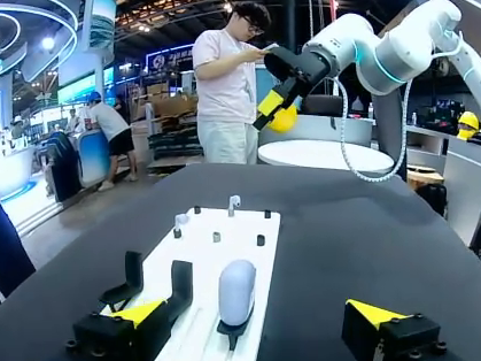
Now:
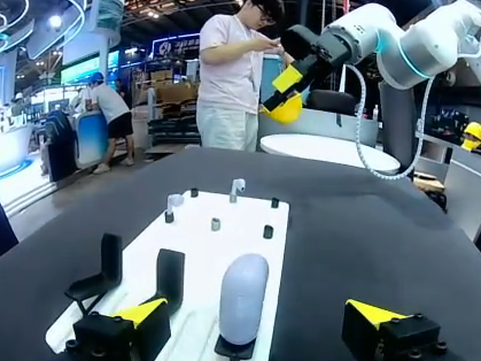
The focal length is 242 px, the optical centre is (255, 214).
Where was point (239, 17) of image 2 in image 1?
[228, 31]
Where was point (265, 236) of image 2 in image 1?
[258, 244]
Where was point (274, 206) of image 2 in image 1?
[267, 216]
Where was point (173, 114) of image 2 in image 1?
[172, 127]
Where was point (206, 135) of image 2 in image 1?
[208, 148]
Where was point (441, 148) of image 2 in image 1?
[438, 140]
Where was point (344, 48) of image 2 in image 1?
[323, 65]
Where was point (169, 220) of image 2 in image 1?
[177, 235]
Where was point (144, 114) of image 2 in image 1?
[143, 129]
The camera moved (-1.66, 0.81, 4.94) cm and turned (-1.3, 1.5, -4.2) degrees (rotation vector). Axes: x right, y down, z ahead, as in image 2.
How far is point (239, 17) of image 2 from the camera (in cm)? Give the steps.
In image 1: (228, 31)
Lens distortion: too large to triangulate
Depth ~ 94.2 cm
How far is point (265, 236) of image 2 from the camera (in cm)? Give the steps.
In image 1: (258, 244)
Lens distortion: small
With the camera's turn undone = (258, 244) rotated by (1.3, -1.5, 4.2) degrees = (250, 238)
Parallax in x = 250 - 265 = -15 px
Pixels from centre = 250 - 255 = -5 px
Depth = (focal length * move right - pixels from centre * move ahead) / parallax = (242 * (-1.66) - (-5) * 4.94) / (-15) = (-401.72 - (-24.7)) / (-15) = -377.02 / (-15) = 25.1 cm
